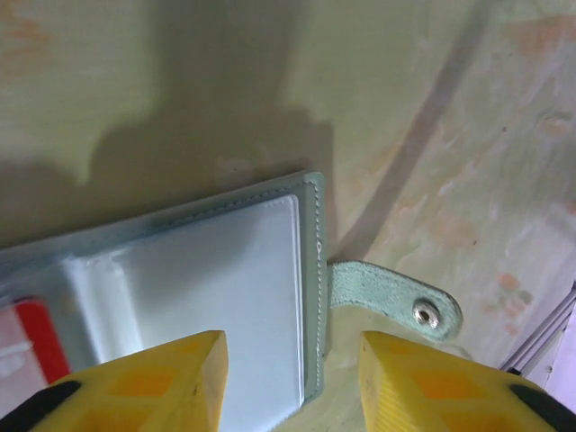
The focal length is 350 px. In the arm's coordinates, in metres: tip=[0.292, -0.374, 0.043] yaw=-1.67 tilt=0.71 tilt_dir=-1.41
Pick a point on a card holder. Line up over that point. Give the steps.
Card holder: pixel (225, 270)
Where the gripper would land: (252, 295)
Offset right in the image ≈ -0.008 m
Offset up in the image ≈ 0.011 m
Image right, in the arm's axes = (cos(yaw), sin(yaw)) = (cos(-1.67), sin(-1.67)) = (-0.099, -0.995)
Image up, in the arm's axes = (-sin(yaw), cos(yaw)) = (0.995, -0.099)
Move = offset right * image right + offset up * image up = -0.008 * (-0.099, -0.995) + 0.011 * (0.995, -0.099) = (0.012, 0.007) m
Goal = tip + move = (0.292, -0.374) + (0.012, 0.007) = (0.304, -0.367) m
Length of the move = sqrt(0.012^2 + 0.007^2) = 0.014 m
Lined up before moving (within 0.02 m)? 0.014 < 0.02, so yes
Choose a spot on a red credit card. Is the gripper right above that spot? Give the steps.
Red credit card: pixel (31, 346)
Where the gripper would land: (252, 295)
Offset right in the image ≈ -0.055 m
Offset up in the image ≈ 0.009 m (as if seen from straight overhead; perspective puts the point's pixel below the landing spot)
Image right, in the arm's axes = (cos(yaw), sin(yaw)) = (cos(-1.67), sin(-1.67)) = (-0.099, -0.995)
Image up, in the arm's axes = (-sin(yaw), cos(yaw)) = (0.995, -0.099)
Move = offset right * image right + offset up * image up = -0.055 * (-0.099, -0.995) + 0.009 * (0.995, -0.099) = (0.014, 0.054) m
Goal = tip + move = (0.292, -0.374) + (0.014, 0.054) = (0.306, -0.320) m
Length of the move = sqrt(0.014^2 + 0.054^2) = 0.056 m
Lined up (within 0.02 m)? 0.056 >= 0.02, so no
